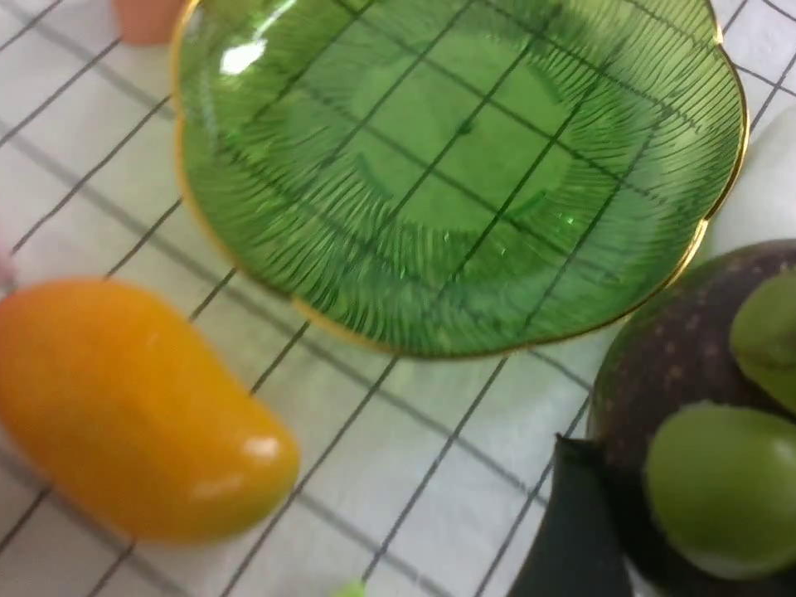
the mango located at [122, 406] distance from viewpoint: 26 centimeters
